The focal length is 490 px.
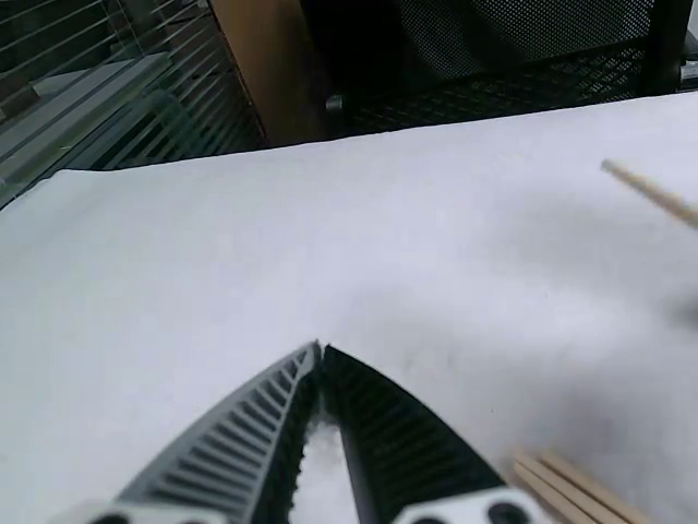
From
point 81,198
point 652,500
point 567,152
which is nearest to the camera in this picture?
point 652,500

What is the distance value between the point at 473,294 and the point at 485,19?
50.4 centimetres

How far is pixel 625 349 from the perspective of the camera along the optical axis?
24.0cm

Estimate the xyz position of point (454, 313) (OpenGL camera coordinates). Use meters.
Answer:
(0.060, -0.030, -0.283)

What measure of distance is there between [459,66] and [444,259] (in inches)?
18.87

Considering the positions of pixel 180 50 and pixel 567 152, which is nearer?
pixel 567 152

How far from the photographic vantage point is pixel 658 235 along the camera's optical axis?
29.2cm

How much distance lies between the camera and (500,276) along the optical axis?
297 mm

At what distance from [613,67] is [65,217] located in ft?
2.256

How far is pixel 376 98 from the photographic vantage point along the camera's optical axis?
0.782 metres

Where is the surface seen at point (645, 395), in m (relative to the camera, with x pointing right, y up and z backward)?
(0.132, -0.059, -0.220)

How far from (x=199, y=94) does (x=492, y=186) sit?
85.5 centimetres

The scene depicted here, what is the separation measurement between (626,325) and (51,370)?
1.148 ft

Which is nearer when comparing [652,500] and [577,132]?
[652,500]

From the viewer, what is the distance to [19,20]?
2.308 ft

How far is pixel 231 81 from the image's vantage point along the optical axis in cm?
114.5

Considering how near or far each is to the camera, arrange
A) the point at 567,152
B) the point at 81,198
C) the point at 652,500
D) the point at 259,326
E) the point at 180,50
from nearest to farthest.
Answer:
the point at 652,500 < the point at 259,326 < the point at 567,152 < the point at 81,198 < the point at 180,50

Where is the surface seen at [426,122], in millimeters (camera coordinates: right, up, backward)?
(120, 217, -768)

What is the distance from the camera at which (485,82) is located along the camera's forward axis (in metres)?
0.703

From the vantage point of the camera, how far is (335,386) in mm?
120

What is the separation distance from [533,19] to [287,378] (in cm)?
66.7

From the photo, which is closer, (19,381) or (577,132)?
(19,381)

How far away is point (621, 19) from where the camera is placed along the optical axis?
24.01 inches
